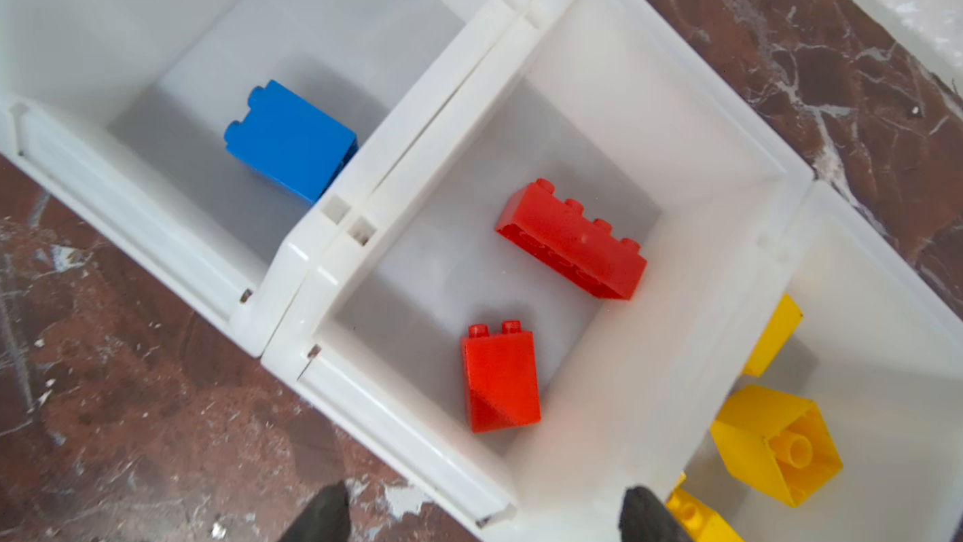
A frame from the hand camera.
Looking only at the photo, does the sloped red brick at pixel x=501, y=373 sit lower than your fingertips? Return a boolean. False.
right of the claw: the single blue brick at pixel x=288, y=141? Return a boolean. False
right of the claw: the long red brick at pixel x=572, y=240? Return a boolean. True
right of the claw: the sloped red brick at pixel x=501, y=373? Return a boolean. True
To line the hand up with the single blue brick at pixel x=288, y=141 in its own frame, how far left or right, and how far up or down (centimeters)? To line the gripper up with the single blue brick at pixel x=288, y=141 in its own frame, it should move 7.2 centimeters to the left and 4.0 centimeters up.
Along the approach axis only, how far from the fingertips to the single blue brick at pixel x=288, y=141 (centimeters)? The single blue brick at pixel x=288, y=141: 11.5 centimeters.
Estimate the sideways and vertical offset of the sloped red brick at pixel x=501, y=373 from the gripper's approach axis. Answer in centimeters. Aligning the claw with the sloped red brick at pixel x=501, y=373 in the gripper frame takes 1.2 centimeters to the right and 5.2 centimeters down.
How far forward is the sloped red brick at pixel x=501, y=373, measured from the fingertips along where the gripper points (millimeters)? I'd say 96 millimeters.
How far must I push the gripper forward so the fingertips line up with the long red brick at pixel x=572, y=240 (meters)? The long red brick at pixel x=572, y=240 is 0.117 meters ahead.
